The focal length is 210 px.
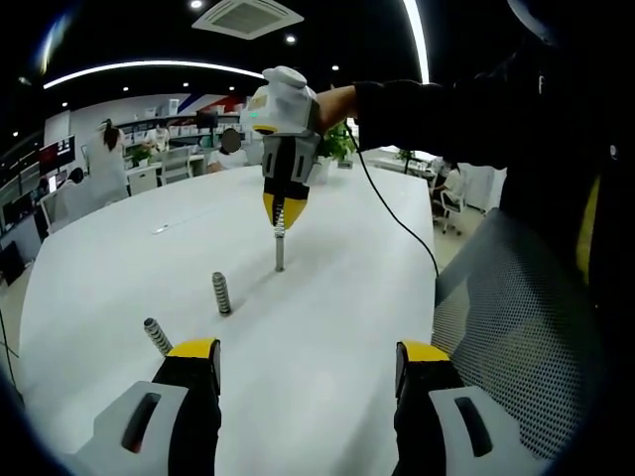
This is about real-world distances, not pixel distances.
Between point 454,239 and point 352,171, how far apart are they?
2156 millimetres

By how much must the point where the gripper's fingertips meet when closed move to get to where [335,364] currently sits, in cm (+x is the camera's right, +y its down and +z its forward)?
(1.9, 6.1, 7.1)

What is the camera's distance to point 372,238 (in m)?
0.45

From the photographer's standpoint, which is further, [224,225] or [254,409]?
[224,225]

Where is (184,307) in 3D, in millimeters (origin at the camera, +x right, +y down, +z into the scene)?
(-169, 81, 228)

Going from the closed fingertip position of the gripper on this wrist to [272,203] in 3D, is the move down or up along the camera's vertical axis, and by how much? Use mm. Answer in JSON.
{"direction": "up", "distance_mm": 116}

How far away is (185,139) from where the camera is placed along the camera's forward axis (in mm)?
3960

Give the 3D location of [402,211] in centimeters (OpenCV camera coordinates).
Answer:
(29.7, -11.5, 65.7)

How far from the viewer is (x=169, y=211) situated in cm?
53.0

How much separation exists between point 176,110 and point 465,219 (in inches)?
275.96

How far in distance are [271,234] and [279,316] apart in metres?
0.23

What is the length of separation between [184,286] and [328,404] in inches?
9.83

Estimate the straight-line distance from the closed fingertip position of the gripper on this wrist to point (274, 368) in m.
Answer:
0.10

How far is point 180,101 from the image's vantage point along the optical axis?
3.60 metres

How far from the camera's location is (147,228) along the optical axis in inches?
16.63

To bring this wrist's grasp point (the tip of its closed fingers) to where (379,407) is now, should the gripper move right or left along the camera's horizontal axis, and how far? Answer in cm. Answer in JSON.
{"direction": "right", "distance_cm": 5.6}

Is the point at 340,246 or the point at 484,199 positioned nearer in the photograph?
the point at 340,246

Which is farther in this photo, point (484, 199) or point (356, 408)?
point (484, 199)

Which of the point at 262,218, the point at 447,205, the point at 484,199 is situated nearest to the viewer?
the point at 262,218

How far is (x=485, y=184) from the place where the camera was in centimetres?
360.9

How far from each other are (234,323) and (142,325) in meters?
0.13

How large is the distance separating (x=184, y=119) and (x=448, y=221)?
623.1cm

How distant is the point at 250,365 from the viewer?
177 mm

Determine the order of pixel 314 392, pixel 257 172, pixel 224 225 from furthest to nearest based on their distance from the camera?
1. pixel 257 172
2. pixel 224 225
3. pixel 314 392

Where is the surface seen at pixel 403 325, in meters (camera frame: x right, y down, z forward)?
(0.113, 0.101, 0.235)

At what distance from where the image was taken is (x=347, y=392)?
159 millimetres

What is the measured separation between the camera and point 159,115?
3.24 meters
